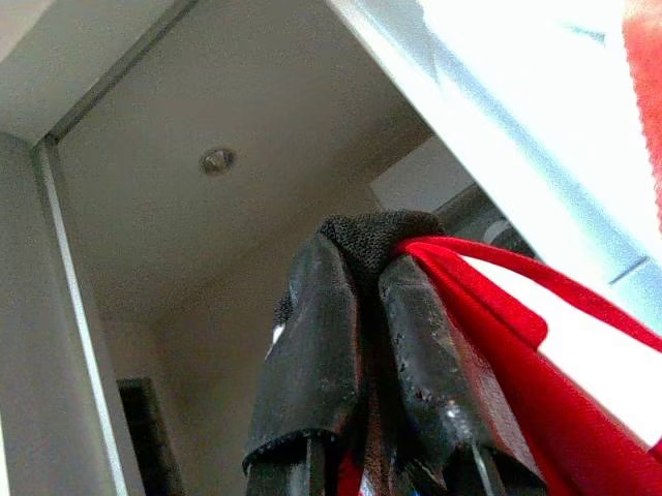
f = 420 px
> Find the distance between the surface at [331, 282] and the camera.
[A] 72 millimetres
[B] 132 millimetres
A
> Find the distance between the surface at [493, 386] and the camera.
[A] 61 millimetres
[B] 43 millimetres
A
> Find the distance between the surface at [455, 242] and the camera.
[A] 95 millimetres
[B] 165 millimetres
A
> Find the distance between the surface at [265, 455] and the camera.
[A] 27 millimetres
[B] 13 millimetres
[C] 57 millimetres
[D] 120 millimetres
C
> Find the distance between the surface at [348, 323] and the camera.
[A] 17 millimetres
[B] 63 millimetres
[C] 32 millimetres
B
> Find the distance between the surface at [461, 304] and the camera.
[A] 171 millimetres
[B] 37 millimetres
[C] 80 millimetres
C
